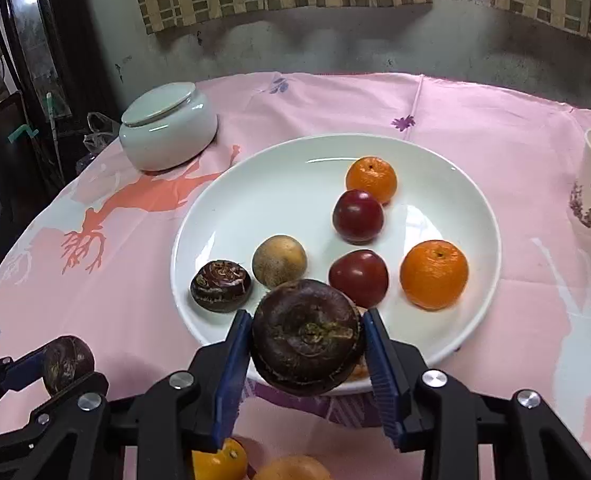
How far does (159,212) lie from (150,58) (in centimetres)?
108.6

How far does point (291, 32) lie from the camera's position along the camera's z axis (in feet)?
2.79

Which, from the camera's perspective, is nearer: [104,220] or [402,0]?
[104,220]

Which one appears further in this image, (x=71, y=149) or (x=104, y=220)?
(x=71, y=149)

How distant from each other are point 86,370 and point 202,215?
171mm

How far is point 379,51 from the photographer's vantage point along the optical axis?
0.81 meters

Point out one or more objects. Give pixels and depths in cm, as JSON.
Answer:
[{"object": "dark round fruit", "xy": [307, 334], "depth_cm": 10.4}, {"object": "white plate", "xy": [292, 197], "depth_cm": 30.5}]

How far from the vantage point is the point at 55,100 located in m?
1.07

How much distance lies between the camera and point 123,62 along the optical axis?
43.60 inches

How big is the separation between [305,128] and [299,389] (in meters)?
0.33

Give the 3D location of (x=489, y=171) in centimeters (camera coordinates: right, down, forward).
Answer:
(19.9, -7.0, 28.6)

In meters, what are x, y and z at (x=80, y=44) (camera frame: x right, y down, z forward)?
(-0.900, -0.794, 0.938)

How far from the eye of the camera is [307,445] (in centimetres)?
16.7

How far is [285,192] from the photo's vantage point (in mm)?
311

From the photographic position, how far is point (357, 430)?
0.554 ft

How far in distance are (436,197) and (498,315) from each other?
117 millimetres

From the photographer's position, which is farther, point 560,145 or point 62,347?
point 560,145

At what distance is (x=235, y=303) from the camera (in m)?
0.22
